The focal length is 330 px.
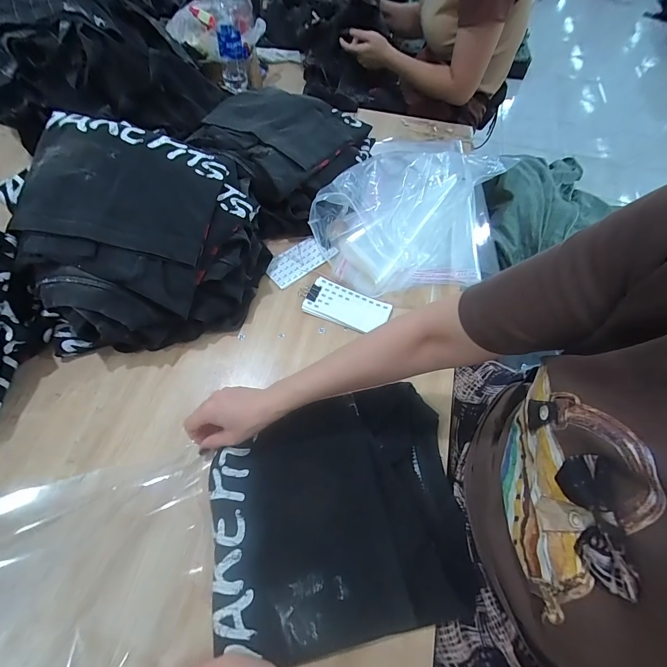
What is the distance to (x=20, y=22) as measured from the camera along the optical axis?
22.34 inches

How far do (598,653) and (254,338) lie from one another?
1.604 ft

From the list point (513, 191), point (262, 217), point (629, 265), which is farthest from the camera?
point (513, 191)

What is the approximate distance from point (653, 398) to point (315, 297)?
1.479ft

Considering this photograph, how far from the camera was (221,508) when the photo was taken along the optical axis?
0.400m

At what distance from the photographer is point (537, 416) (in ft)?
0.840

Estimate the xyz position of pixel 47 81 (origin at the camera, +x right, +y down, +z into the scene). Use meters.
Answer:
(-0.518, -0.456, 0.597)

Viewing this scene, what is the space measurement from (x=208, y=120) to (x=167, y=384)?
20.90 inches

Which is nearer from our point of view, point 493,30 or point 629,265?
point 629,265

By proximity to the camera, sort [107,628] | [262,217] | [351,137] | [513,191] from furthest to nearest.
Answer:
[513,191] > [351,137] > [262,217] > [107,628]

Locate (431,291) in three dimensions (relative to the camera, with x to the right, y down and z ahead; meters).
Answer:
(0.179, -0.077, 0.603)

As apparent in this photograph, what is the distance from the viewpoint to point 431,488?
16.94 inches

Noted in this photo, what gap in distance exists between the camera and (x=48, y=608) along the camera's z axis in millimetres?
369

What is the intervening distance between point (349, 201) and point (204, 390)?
1.255ft

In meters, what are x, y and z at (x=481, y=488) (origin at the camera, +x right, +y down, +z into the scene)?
(0.174, 0.182, 0.388)

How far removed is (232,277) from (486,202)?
43.92 inches

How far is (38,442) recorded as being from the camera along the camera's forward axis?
17.67 inches

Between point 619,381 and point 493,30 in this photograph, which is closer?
point 619,381

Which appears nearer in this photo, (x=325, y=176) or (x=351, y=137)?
(x=325, y=176)

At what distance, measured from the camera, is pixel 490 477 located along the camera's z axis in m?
0.372

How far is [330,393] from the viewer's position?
15.77 inches

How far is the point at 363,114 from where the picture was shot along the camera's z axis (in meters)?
0.866

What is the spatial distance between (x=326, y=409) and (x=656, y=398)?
35.4cm
